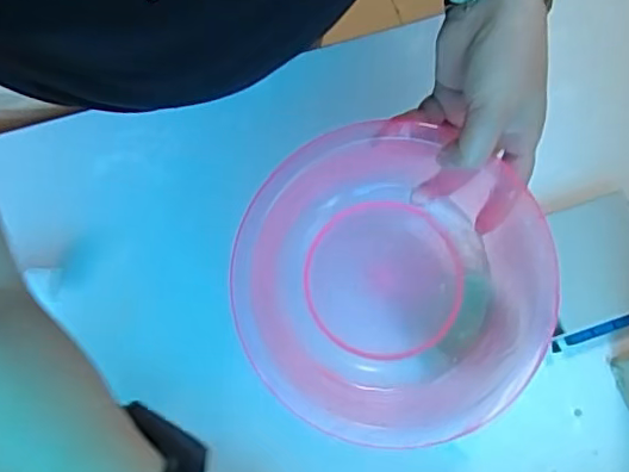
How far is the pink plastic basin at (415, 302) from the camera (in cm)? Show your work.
Endpoints: (228, 282), (560, 282)
Real size ≈ 22.3 cm
Size in the image = 560 − 228 = 332 px
Focal length ≈ 660 px
Distance = focal length × real size / size in the image = 660 × 22.3 / 332 = 44.3 cm
